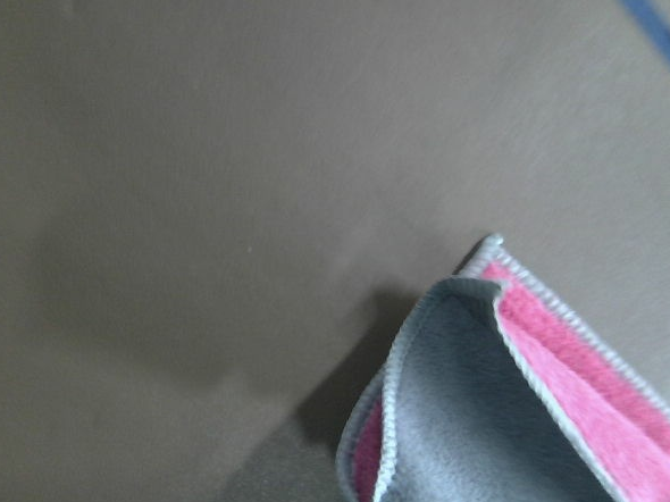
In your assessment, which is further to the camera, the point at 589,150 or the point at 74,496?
the point at 589,150

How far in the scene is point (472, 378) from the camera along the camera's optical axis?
0.18 meters

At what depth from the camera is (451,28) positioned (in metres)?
0.18

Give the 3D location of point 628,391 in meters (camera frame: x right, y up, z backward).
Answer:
(0.118, -0.056, -0.211)

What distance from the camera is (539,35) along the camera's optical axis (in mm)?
192

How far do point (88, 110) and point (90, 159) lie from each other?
1.5cm

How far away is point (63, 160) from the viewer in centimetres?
16.2

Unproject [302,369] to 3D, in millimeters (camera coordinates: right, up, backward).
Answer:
(-11, -42, -185)

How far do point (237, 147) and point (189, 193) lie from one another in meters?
0.02

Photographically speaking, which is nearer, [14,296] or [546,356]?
[14,296]

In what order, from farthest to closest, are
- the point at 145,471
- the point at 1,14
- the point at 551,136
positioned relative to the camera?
the point at 551,136 → the point at 145,471 → the point at 1,14

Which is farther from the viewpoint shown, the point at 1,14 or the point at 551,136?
the point at 551,136

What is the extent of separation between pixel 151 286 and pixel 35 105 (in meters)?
0.07

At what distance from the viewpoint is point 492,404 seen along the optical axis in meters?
0.18

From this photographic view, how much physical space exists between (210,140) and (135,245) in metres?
0.04

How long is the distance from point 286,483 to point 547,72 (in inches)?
6.93

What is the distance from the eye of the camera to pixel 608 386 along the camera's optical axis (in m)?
0.21

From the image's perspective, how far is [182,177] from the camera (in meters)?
0.17

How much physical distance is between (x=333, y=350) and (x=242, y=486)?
57mm

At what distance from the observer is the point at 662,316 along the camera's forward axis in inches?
8.47

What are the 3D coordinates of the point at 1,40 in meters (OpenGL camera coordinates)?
(-0.099, 0.062, -0.156)

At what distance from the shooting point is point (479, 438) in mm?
182

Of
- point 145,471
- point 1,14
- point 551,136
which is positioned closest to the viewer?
point 1,14
